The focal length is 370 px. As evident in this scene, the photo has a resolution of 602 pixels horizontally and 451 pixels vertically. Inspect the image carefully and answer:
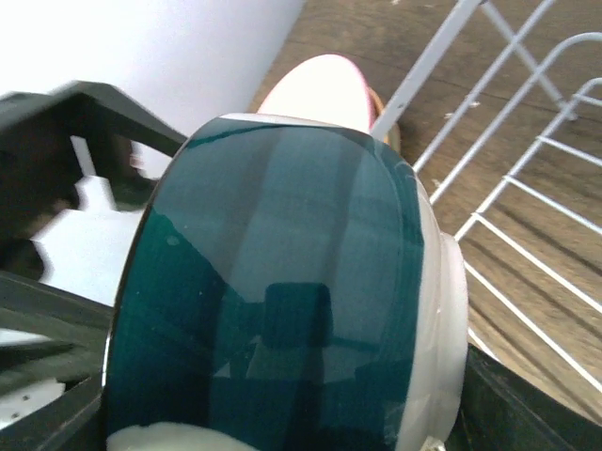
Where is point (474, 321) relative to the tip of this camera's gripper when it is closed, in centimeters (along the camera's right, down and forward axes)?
(11.5, 3.0, 14.8)

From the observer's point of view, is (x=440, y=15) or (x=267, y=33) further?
(x=267, y=33)

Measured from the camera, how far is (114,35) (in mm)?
542

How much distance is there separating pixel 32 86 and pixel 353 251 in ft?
2.146

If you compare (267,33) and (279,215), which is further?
(267,33)

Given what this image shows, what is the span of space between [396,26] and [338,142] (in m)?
0.378

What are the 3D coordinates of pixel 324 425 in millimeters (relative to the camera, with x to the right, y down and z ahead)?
(4, 31, 57)

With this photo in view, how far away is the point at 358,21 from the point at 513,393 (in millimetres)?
470

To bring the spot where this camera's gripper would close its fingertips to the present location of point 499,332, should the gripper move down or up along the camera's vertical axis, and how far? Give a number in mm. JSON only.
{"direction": "down", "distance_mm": 33}

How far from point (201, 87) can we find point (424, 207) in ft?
2.079

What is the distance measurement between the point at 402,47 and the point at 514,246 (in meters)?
0.241

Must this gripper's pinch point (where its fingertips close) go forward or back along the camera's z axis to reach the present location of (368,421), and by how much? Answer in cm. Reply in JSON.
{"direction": "back", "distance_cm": 3.7}

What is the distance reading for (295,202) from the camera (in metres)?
0.066

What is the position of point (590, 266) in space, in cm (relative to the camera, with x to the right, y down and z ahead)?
(16.4, 2.3, 20.4)

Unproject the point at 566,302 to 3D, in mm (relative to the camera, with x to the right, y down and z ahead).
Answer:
(153, 44, 208)

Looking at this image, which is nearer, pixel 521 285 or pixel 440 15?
pixel 521 285

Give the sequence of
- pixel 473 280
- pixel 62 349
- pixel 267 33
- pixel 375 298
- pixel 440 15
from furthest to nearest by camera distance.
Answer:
pixel 267 33 → pixel 440 15 → pixel 473 280 → pixel 62 349 → pixel 375 298

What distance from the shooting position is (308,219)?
65 millimetres

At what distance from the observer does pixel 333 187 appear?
0.223 ft

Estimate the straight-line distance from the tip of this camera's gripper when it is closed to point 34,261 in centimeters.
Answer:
13.4

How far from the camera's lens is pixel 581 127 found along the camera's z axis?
0.227 m

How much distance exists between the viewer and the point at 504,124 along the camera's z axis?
0.874 feet

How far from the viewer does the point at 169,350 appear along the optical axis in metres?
0.057

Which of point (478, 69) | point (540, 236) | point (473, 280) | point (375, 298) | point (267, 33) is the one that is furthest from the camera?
point (267, 33)

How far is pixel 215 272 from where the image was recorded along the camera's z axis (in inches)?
2.38

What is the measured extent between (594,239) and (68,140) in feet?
0.927

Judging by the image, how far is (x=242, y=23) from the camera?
60.3 cm
